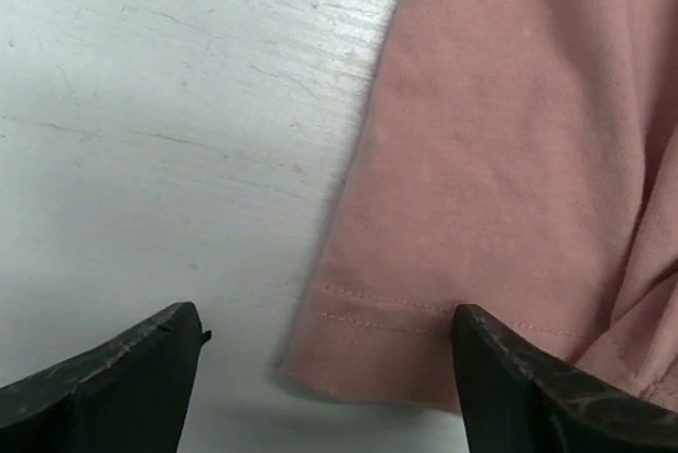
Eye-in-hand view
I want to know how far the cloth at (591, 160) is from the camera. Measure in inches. roughly 5.8 inches
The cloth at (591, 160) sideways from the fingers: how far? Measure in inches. 2.7 inches to the right
